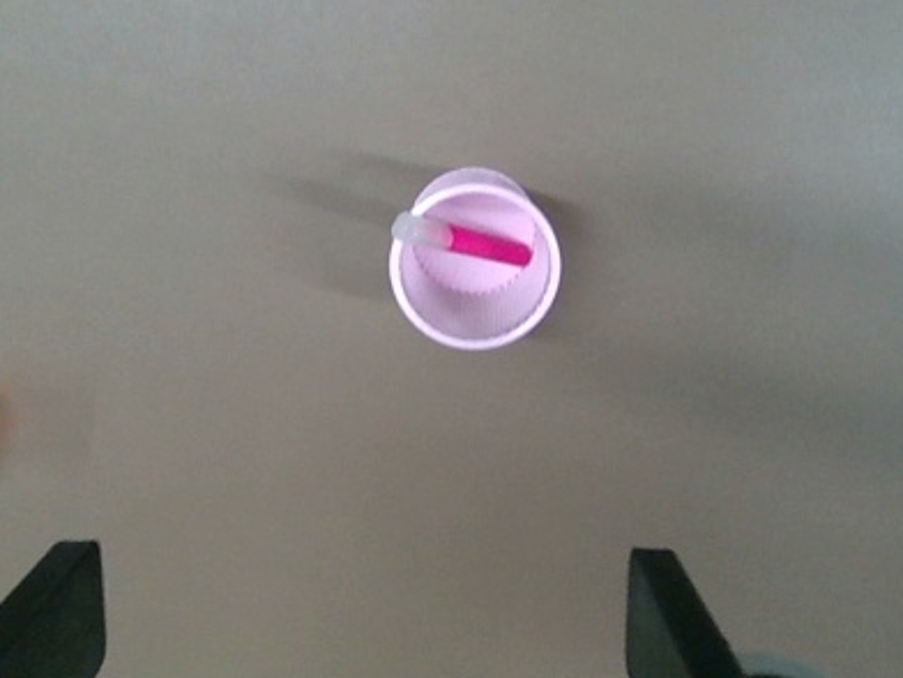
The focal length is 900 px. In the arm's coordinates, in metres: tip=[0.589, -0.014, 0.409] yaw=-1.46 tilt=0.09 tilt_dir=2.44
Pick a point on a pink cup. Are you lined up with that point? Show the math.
Pink cup: at (468, 300)
Going straight down, the gripper lands at: (447, 265)
Gap right in the image ≈ 0.014 m
Gap up in the image ≈ -0.021 m
Image right, in the arm's axes = (cos(yaw), sin(yaw)) = (cos(-1.46), sin(-1.46)) = (0.111, -0.994)
Image up, in the arm's axes = (-sin(yaw), cos(yaw)) = (0.994, 0.111)
Move = gap right · image right + gap up · image up = 0.014 · (0.111, -0.994) + (-0.021) · (0.994, 0.111) = (-0.019, -0.016) m
New position = tip + move = (0.589, -0.014) + (-0.019, -0.016) = (0.570, -0.030) m
Distance to move = √((-0.019)² + (-0.016)²) = 0.025 m
Lined up (within 0.02 m)? 0.025 ≥ 0.02, so no
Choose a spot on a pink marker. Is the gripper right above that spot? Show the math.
Pink marker: at (411, 229)
Going straight down, the gripper lands at: (447, 265)
Gap right in the image ≈ -0.014 m
Gap up in the image ≈ 0.035 m
Image right, in the arm's axes = (cos(yaw), sin(yaw)) = (cos(-1.46), sin(-1.46)) = (0.111, -0.994)
Image up, in the arm's axes = (-sin(yaw), cos(yaw)) = (0.994, 0.111)
Move = gap right · image right + gap up · image up = -0.014 · (0.111, -0.994) + 0.035 · (0.994, 0.111) = (0.033, 0.018) m
New position = tip + move = (0.589, -0.014) + (0.033, 0.018) = (0.622, 0.004) m
Distance to move = √(0.033² + 0.018²) = 0.038 m
Lined up (within 0.02 m)? 0.038 ≥ 0.02, so no
